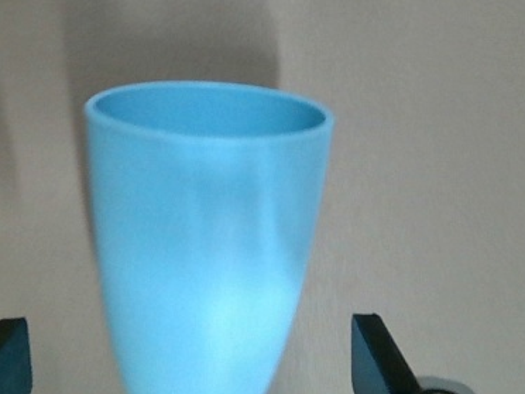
(1) In the wrist-mounted camera's frame, is an up or a down shift needed to point at the cup near <203, 237>?
Solution: Up
(2) Along the approach direction, how far must the gripper still advance to reach the cup near <203, 237>? A rough figure will do.
Solution: 13 mm
